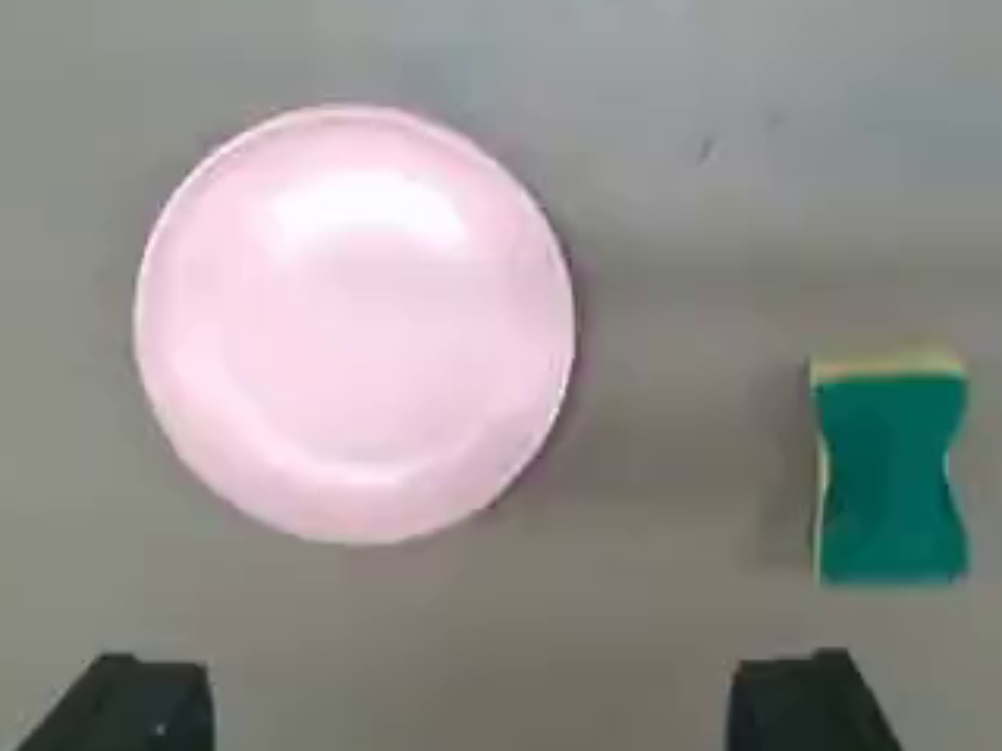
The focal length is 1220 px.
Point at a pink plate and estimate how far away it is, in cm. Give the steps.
Pixel: (353, 300)
Opposite edges: (136, 325), (573, 325)
Span in pixels = 573 - 136 = 437 px
True span ≈ 19.9 cm
Distance = focal length · true span / span in pixels = 1220 · 19.9 / 437 = 55.6 cm
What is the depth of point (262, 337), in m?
0.566
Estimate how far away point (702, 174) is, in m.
0.551
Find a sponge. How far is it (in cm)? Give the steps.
Pixel: (893, 410)
Opposite edges: (888, 356), (888, 582)
Span in pixels = 582 - 356 = 226 px
True span ≈ 10.5 cm
Distance = focal length · true span / span in pixels = 1220 · 10.5 / 226 = 56.7 cm
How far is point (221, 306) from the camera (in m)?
0.561
